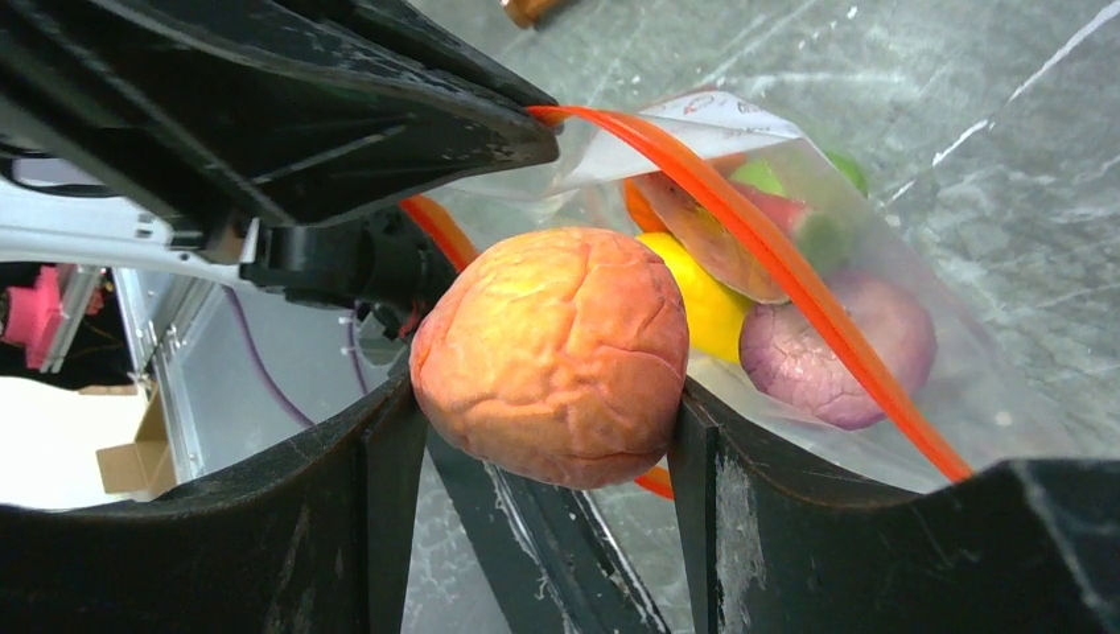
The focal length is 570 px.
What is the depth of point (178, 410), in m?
0.814
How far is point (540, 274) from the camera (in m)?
0.120
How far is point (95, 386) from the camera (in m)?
1.345
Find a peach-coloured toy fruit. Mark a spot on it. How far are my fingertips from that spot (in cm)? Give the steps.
Where the fingertips would meet: at (548, 386), depth ≈ 14.9 cm
Peach-coloured toy fruit: at (550, 344), depth ≈ 11.3 cm
Ahead = object depth − fingertip depth = 11.3 − 14.9 = -3.6 cm
Right of the fingertips ≈ 0.2 cm
Down from the fingertips ≈ -1.3 cm
Straight-line distance = √(ahead² + right² + down²) = √((-3.6)² + 0.2² + (-1.3)²) = 3.8 cm
